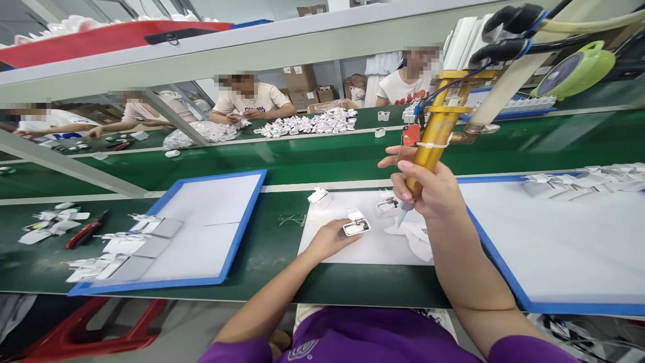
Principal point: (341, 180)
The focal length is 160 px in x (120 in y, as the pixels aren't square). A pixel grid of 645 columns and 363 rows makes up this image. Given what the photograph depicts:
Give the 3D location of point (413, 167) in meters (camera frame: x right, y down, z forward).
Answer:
(0.077, -0.019, 0.175)

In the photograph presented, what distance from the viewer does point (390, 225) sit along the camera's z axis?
0.398m

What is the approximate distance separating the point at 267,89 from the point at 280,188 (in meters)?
0.982

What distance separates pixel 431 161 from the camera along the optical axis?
18.4 cm

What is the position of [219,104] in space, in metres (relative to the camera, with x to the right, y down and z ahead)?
(-0.796, -0.662, 1.072)

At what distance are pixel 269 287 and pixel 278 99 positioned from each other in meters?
1.262

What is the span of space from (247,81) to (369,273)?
1.257 m

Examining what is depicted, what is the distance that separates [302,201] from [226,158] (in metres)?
0.807

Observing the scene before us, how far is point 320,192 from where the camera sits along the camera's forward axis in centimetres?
41.8

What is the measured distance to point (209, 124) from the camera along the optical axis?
3.441ft

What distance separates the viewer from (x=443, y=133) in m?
0.161

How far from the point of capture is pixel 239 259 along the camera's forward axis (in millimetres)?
405

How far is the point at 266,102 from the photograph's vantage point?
1088mm

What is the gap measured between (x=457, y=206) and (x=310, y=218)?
35.6 centimetres

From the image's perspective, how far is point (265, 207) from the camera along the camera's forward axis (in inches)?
20.50

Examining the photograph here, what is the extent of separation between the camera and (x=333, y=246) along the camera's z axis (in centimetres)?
33.5

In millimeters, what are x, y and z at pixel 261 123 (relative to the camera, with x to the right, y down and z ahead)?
(-520, -494, 1064)

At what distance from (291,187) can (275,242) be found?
222 mm
